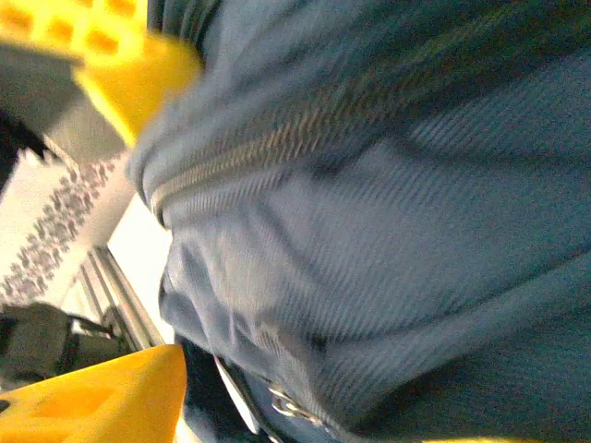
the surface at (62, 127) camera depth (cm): 12.5
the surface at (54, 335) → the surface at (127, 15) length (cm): 39.6
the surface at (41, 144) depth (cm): 14.7
